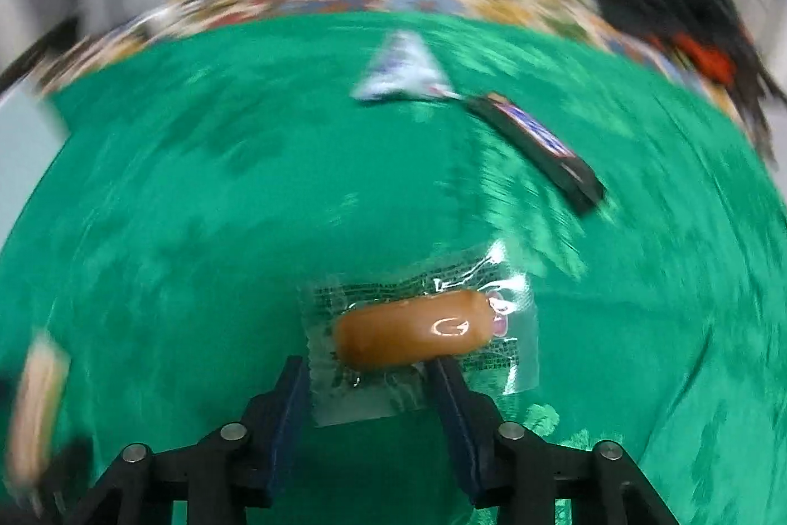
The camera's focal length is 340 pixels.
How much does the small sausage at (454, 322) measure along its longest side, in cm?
Roughly 5.8 cm.
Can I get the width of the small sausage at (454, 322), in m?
Roughly 0.021 m.
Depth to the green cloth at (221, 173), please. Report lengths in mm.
Roughly 188 mm.
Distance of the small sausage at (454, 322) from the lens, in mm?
Roughly 112 mm.
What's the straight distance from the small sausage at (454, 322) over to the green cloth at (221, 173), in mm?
Roughly 160 mm.
